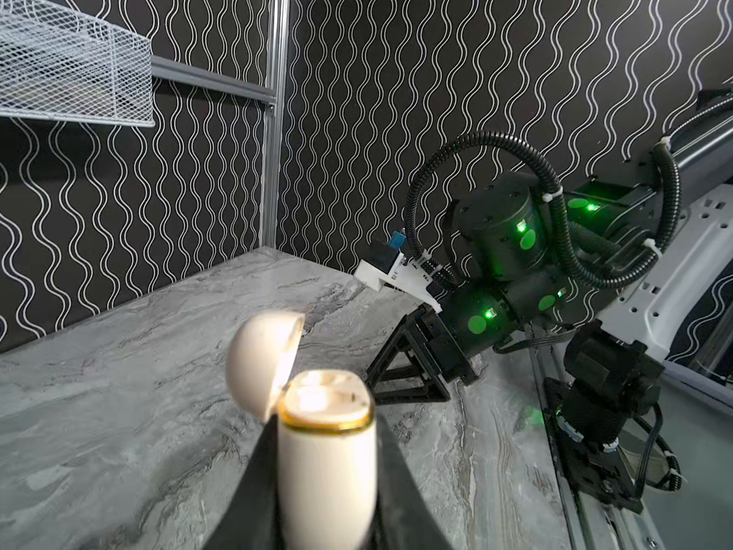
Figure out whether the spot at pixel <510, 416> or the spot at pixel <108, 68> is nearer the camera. the spot at pixel <108, 68>
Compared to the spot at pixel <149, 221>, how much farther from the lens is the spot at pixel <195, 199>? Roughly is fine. 10 centimetres.
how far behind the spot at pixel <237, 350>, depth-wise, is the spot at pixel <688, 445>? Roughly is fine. Approximately 45 centimetres.
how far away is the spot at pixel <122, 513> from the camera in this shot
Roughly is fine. The spot at pixel <122, 513> sits about 27 centimetres away.
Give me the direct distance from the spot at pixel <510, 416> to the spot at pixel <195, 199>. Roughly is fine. Roughly 73 centimetres in a straight line.
